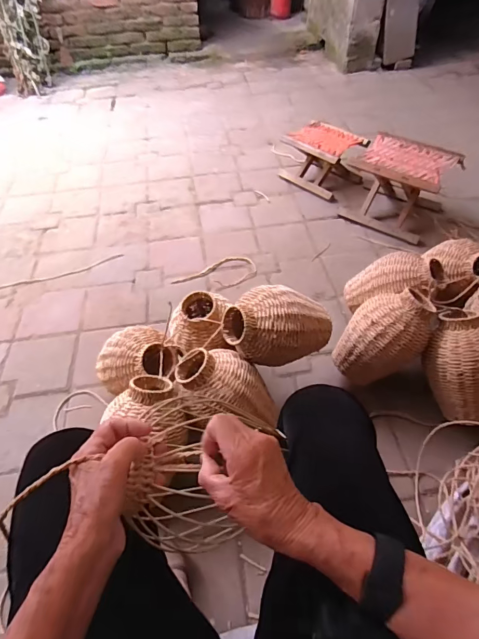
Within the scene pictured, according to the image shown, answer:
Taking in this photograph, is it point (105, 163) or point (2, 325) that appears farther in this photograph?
point (105, 163)

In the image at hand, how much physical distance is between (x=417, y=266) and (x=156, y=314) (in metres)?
0.786

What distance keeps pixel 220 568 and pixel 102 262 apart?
1059 millimetres

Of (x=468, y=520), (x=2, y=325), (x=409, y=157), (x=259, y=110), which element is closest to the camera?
(x=468, y=520)

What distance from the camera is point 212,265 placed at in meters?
1.386

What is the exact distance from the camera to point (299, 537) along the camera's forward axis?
0.316 meters

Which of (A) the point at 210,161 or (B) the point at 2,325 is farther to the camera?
(A) the point at 210,161

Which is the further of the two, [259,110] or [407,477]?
[259,110]

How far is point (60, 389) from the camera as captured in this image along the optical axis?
105.5 centimetres

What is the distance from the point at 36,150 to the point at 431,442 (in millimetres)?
2262

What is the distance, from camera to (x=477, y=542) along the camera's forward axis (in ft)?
2.718

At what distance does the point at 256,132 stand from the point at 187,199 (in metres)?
0.682

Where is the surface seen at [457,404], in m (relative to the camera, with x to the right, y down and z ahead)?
(0.514, 0.200, 0.911)

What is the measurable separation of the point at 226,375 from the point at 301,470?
1.103ft

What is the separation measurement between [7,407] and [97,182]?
116.1cm

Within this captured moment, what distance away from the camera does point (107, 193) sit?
5.658 feet

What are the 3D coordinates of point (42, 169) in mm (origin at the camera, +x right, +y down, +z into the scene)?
(-971, -743, 1914)

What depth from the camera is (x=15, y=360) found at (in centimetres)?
113.6

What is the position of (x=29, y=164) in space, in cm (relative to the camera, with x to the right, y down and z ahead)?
(-105.7, -78.0, 195.0)

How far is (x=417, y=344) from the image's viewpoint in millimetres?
888

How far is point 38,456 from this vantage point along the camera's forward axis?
45.6 cm

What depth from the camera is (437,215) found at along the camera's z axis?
64.47 inches

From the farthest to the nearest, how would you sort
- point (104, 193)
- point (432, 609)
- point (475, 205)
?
point (104, 193) → point (475, 205) → point (432, 609)
